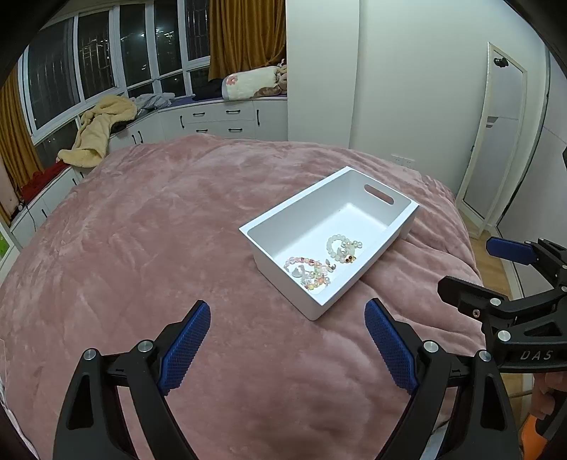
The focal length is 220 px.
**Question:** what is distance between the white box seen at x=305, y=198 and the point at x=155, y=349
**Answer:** 36.5 cm

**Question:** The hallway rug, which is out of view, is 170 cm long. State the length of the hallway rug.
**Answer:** 170 cm

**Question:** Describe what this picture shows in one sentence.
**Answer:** Black gripper arms with blue pads reach over a bed with a pinkish cover, on which sits a white container holding beaded jewelry, in a room with windows and white cabinets.

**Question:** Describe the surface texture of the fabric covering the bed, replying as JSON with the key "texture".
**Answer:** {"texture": "soft and wrinkled"}

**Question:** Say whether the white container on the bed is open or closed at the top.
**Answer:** It is open at the top.

